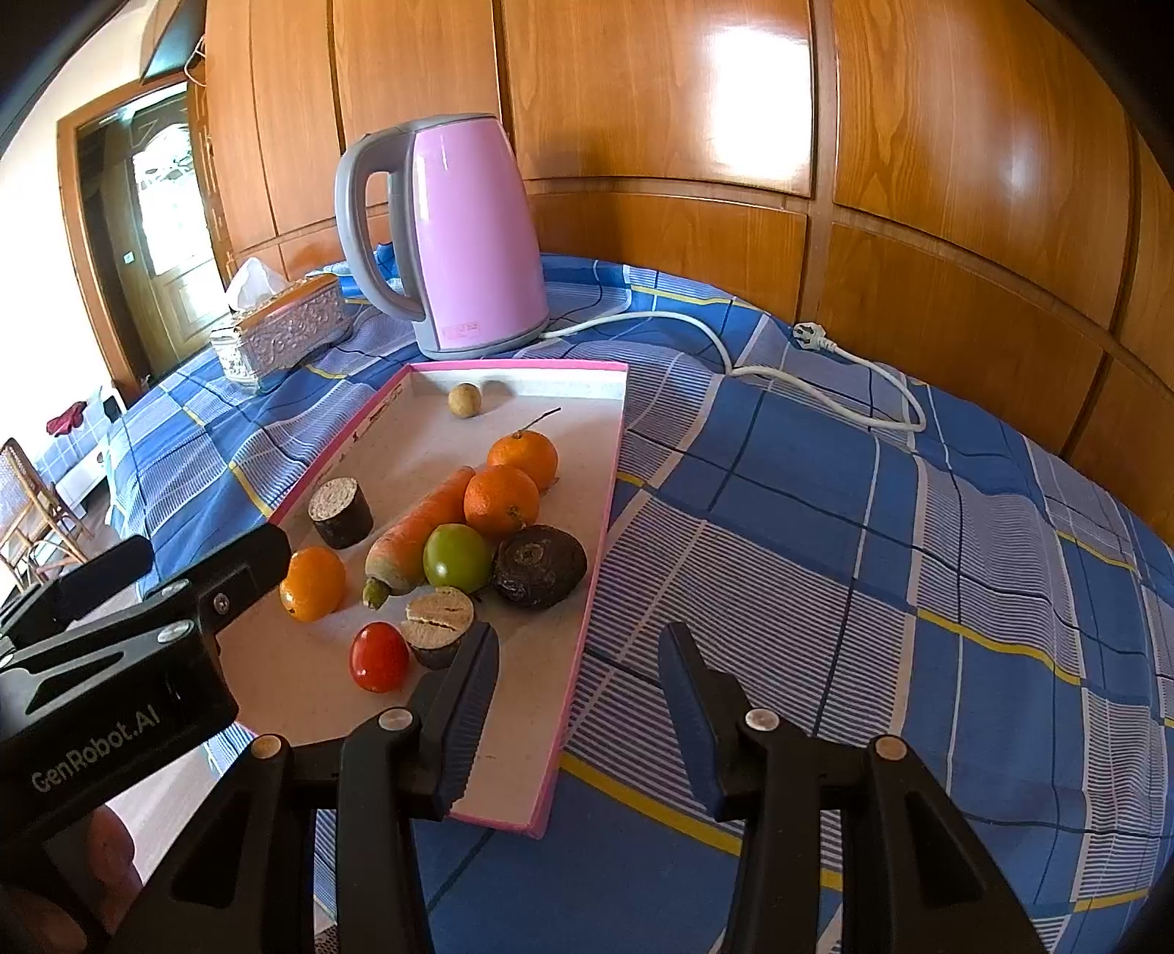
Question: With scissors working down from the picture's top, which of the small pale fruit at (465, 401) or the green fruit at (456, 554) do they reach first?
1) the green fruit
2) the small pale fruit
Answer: 2) the small pale fruit

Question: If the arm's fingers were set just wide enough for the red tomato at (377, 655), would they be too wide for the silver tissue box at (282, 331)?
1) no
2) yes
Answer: 1) no

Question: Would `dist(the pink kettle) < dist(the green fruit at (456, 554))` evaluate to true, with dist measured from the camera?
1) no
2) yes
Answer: 1) no

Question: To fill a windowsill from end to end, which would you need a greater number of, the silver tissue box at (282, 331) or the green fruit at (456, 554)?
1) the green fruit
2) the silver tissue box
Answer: 1) the green fruit

